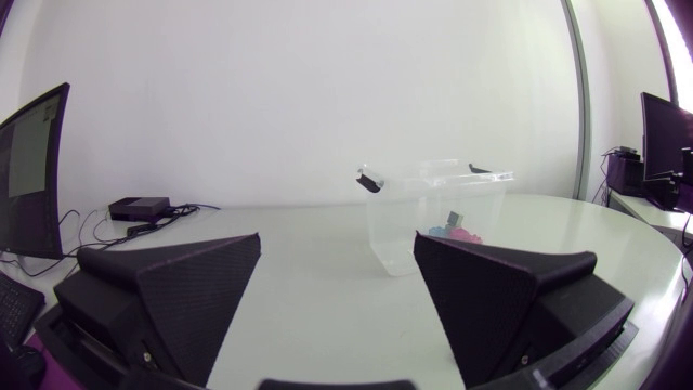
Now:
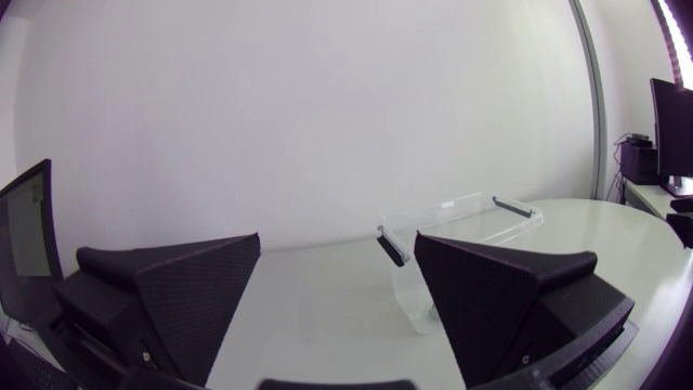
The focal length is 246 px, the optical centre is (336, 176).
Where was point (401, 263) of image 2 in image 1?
[376, 189]
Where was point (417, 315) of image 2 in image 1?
[391, 262]
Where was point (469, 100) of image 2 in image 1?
[458, 87]
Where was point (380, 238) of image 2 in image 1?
[359, 178]
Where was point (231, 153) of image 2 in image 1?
[231, 108]
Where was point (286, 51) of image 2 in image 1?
[295, 23]
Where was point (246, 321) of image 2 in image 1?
hidden
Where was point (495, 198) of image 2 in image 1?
[471, 165]
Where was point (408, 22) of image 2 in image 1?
[409, 12]
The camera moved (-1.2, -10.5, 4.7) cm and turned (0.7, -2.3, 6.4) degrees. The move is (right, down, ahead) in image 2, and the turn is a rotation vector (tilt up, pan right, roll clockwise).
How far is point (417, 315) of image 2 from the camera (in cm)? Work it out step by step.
Same point in image 1: (391, 262)
Lens distortion: too large to triangulate
Estimated depth ~ 39.0 cm
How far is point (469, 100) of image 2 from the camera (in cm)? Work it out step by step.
Same point in image 1: (458, 87)
Lens distortion: too large to triangulate
Estimated depth ~ 71.4 cm
